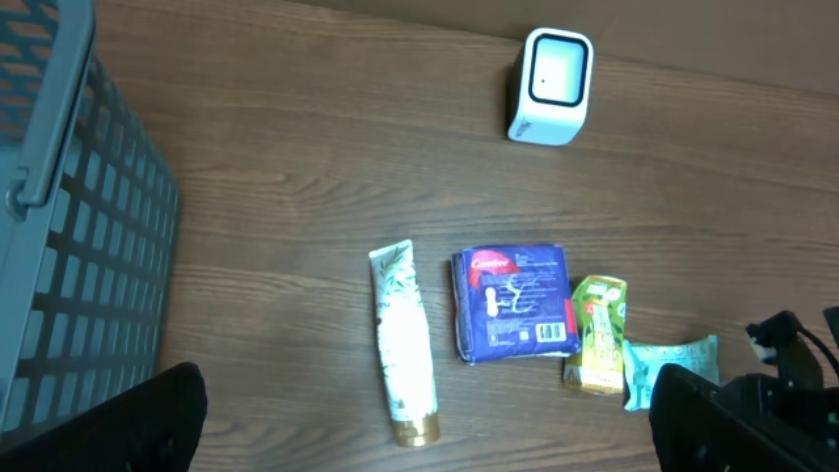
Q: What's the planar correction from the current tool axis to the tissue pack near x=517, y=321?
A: The sideways and vertical offset from the gripper's axis to the tissue pack near x=517, y=321 is 10.2 centimeters right and 21.1 centimeters down.
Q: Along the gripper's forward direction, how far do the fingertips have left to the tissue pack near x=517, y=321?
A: Approximately 30.0 centimeters.
